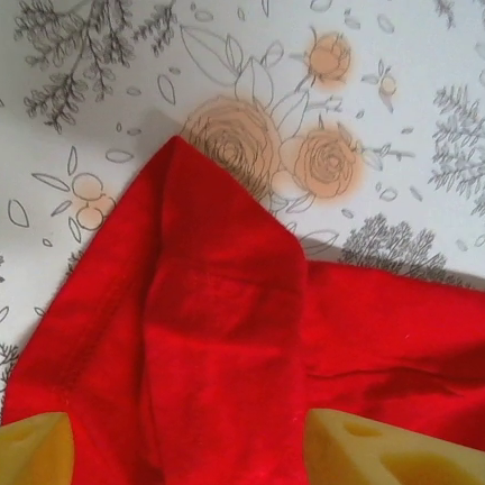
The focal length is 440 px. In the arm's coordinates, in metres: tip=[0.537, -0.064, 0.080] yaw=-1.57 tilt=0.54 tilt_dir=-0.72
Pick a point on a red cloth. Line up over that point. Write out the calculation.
Red cloth: pixel (192, 337)
Where the gripper would land: (125, 364)
Gap right in the picture ~ 0.021 m
Gap up in the picture ~ 0.008 m
Picture right, in the arm's axes = (cos(yaw), sin(yaw)) = (cos(-1.57), sin(-1.57)) = (0.001, -1.000)
Picture up, in the arm's axes = (-sin(yaw), cos(yaw)) = (1.000, 0.001)
Move = gap right * picture right + gap up * picture up = 0.021 * (0.001, -1.000) + 0.008 * (1.000, 0.001) = (0.008, -0.021) m
Goal = tip + move = (0.537, -0.064) + (0.008, -0.021) = (0.545, -0.085) m
Length of the move = sqrt(0.008**2 + (-0.021)**2) = 0.022 m
Lined up before the move (within 0.02 m)? 0.022 >= 0.02, so no
